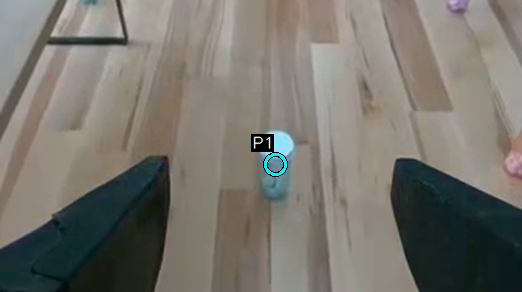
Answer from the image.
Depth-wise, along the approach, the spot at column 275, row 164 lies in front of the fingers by 24.1 cm.
